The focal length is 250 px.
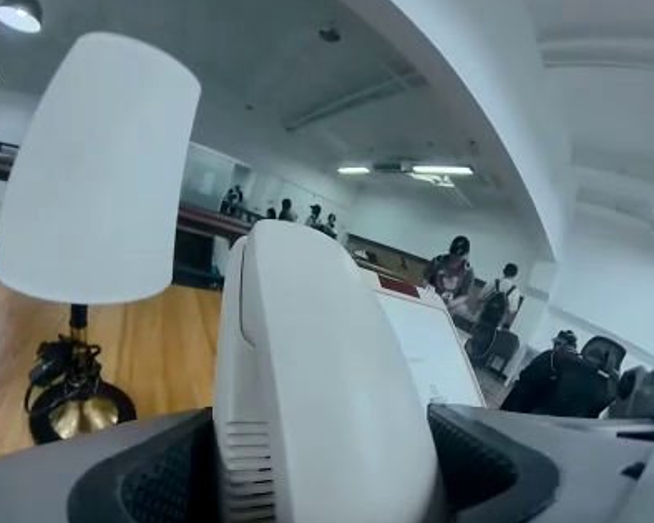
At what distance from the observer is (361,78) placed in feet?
10.760

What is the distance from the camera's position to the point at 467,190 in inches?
177.80

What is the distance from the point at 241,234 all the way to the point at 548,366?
80.54 inches

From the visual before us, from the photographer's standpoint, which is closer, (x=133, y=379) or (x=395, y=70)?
(x=133, y=379)

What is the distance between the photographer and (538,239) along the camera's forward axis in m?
2.758

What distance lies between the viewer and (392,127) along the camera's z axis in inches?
162.34

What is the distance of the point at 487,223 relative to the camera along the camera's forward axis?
442.6 centimetres

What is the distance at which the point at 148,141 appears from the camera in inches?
5.43

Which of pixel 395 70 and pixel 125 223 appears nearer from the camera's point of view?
pixel 125 223

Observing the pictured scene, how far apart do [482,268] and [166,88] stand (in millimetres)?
5165

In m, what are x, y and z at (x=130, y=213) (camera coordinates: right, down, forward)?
(-0.124, -0.033, 0.135)

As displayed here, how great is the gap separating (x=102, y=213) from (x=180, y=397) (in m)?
0.305

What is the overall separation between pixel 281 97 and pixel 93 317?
536.1 centimetres

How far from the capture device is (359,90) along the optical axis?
11.718 feet

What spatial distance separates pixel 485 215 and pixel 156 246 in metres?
5.471

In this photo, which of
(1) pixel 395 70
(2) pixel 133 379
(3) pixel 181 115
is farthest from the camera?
(1) pixel 395 70

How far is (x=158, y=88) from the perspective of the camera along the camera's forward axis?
13.5 cm

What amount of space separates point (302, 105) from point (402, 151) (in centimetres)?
219.7

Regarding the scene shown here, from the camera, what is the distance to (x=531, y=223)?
2.444m

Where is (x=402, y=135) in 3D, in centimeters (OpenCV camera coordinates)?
(135.0, -229.4, 424.5)

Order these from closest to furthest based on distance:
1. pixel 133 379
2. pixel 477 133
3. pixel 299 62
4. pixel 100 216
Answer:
1. pixel 100 216
2. pixel 133 379
3. pixel 477 133
4. pixel 299 62

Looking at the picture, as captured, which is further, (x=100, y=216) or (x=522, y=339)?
(x=522, y=339)

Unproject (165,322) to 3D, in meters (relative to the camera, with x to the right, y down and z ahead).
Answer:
(-0.350, 0.127, 0.475)
